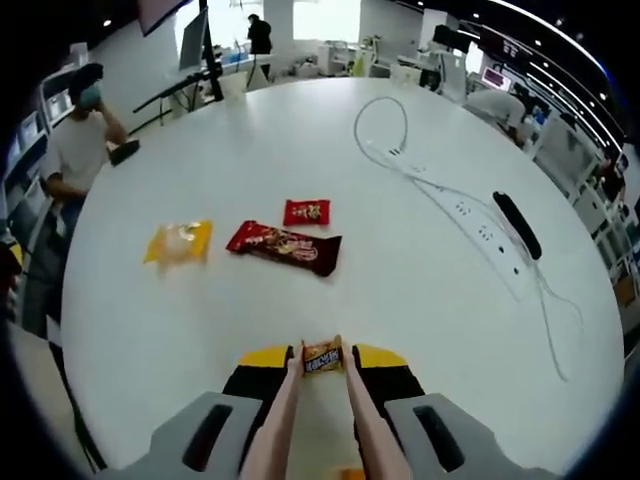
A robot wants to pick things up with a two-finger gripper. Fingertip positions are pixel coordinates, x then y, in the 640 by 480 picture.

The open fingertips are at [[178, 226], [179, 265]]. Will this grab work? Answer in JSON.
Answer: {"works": true}

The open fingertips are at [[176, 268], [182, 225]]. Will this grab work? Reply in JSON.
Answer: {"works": true}

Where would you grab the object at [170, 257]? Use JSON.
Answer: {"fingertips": [[162, 288], [167, 219]]}

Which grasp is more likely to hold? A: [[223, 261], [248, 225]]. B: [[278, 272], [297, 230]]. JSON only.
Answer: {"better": "B", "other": "slips"}

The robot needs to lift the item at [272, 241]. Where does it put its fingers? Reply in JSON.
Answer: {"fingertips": [[274, 269], [293, 230]]}

